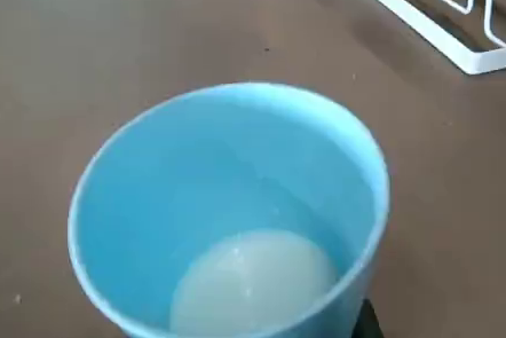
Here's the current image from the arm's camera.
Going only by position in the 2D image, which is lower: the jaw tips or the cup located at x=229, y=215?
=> the jaw tips
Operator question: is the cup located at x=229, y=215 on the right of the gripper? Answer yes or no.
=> no
